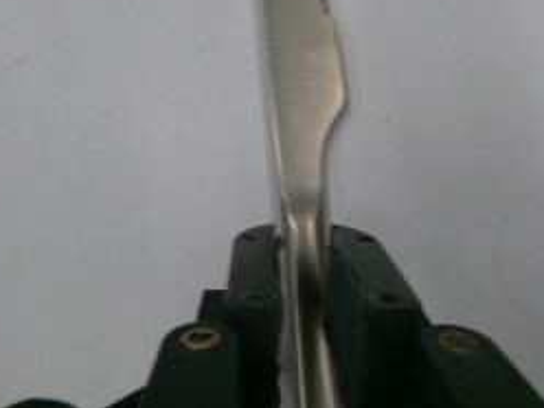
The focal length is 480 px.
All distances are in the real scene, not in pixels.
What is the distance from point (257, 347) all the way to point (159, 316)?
0.054 m

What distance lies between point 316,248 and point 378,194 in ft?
0.118

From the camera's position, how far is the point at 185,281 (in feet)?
0.402

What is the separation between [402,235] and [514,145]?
41 millimetres

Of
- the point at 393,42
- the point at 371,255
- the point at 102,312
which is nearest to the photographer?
the point at 371,255

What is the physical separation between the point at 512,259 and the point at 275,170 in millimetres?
67

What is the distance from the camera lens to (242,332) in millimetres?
74

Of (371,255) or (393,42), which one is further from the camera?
(393,42)

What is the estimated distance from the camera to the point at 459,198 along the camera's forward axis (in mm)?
131

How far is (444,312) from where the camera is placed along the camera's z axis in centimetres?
12.4

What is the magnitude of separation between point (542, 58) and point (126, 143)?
0.121 m

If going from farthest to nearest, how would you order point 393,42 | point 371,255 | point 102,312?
point 393,42, point 102,312, point 371,255

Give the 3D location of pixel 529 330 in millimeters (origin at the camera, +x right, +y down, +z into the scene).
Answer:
(67, 33, 124)

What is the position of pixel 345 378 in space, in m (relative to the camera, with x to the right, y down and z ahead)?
(0.013, 0.030, 0.081)

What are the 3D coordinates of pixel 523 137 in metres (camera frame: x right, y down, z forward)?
(0.070, -0.018, 0.135)

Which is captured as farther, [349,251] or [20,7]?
[20,7]

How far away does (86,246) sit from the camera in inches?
4.86

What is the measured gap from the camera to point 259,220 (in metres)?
0.116

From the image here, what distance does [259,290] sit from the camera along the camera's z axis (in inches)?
3.05

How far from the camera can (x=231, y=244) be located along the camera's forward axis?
12.5cm

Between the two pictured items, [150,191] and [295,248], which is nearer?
[295,248]

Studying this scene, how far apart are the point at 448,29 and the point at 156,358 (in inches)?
4.93

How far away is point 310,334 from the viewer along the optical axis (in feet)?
0.317
